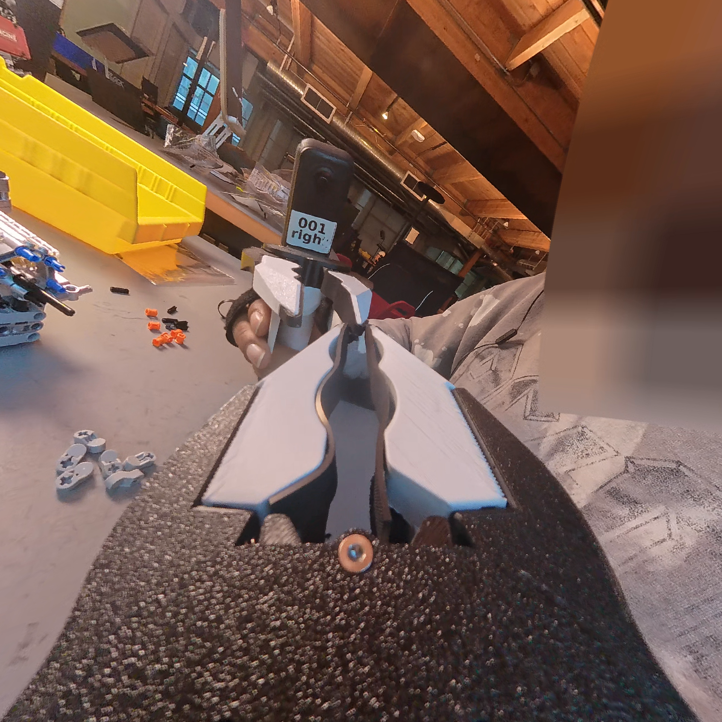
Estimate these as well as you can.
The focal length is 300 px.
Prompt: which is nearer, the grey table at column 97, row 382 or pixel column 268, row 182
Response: The grey table at column 97, row 382

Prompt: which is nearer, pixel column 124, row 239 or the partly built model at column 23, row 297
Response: The partly built model at column 23, row 297

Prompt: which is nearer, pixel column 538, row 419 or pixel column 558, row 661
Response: Pixel column 558, row 661

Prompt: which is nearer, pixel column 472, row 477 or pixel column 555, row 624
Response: Pixel column 555, row 624

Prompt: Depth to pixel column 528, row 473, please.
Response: About 70mm

